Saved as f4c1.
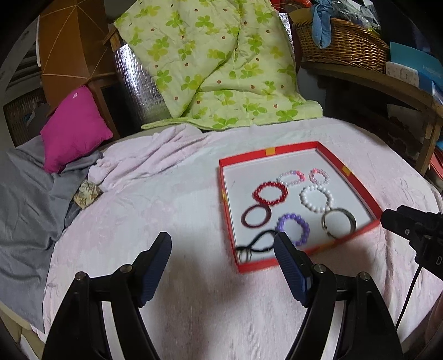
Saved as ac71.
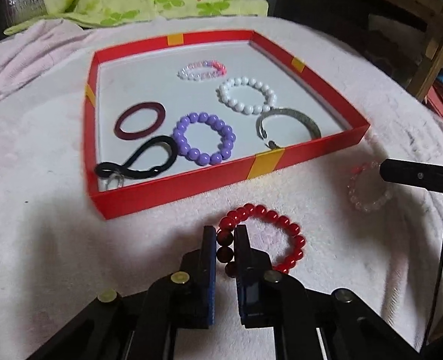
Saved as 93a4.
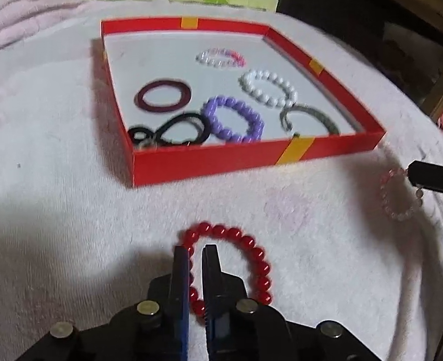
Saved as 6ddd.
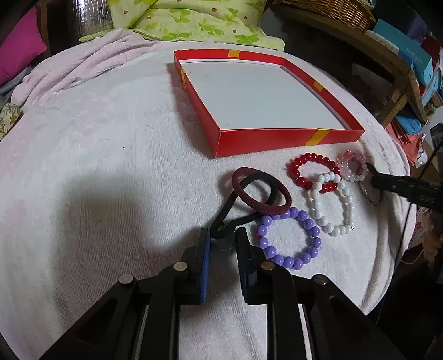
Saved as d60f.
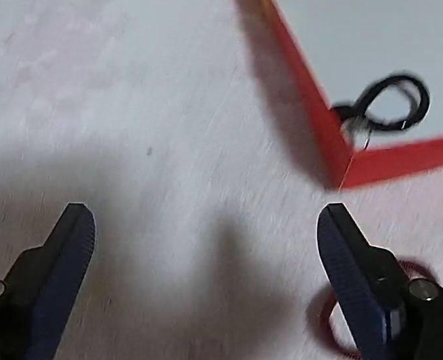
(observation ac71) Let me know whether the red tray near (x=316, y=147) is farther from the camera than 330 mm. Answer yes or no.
no
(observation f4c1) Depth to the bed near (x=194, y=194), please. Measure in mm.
365 mm
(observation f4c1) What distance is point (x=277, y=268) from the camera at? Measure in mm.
209 mm
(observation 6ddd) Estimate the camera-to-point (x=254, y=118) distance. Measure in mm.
196 mm
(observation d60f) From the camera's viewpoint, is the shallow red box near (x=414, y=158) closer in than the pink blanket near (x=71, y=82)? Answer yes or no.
yes
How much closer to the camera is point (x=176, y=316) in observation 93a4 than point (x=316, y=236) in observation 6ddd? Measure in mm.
53 mm
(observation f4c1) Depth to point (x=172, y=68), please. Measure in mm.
672 mm
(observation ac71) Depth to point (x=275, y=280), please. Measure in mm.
75 mm
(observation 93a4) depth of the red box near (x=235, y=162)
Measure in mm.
193 mm
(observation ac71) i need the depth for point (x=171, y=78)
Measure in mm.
260 mm
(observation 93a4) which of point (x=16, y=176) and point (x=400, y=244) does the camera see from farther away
point (x=400, y=244)
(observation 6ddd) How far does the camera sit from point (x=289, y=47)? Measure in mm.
863 mm
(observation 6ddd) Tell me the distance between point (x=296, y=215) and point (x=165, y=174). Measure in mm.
120 mm
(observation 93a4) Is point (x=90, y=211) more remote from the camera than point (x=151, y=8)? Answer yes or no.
no
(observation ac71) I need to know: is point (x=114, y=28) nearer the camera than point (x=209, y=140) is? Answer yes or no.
no
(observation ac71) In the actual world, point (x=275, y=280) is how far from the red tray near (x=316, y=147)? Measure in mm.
142 mm
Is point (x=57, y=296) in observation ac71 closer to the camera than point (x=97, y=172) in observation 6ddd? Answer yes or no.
yes
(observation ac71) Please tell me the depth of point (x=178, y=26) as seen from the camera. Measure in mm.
429 mm
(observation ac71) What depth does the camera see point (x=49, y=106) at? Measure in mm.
231 mm
